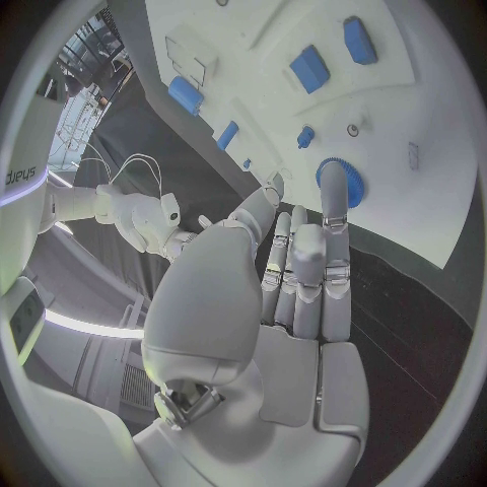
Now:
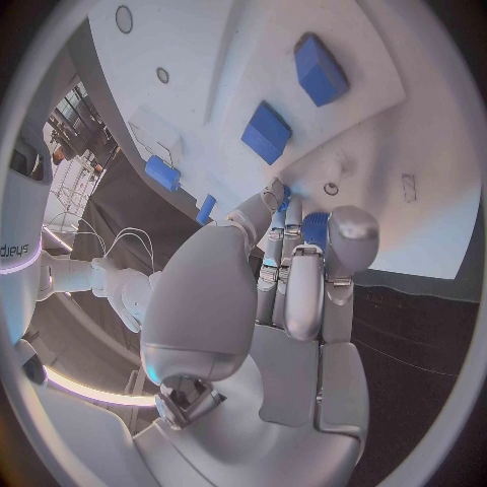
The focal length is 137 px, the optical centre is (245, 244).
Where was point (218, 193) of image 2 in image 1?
[243, 121]
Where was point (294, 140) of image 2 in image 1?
[330, 83]
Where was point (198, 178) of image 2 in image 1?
[223, 103]
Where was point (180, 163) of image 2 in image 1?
[207, 87]
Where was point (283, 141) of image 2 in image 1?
[322, 80]
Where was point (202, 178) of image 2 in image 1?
[228, 103]
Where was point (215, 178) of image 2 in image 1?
[244, 104]
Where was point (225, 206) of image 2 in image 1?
[247, 137]
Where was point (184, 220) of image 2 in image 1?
[190, 156]
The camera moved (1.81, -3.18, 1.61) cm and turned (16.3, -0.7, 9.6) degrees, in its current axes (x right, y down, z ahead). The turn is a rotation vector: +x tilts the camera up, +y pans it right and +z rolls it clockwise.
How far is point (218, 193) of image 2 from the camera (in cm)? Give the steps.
Same point in image 1: (243, 121)
Lens distortion: too large to triangulate
Depth by eye ≈ 20.3 cm
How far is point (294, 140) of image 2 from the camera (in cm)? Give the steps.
Same point in image 1: (330, 83)
Lens distortion: too large to triangulate
Depth by eye ≈ 6.8 cm
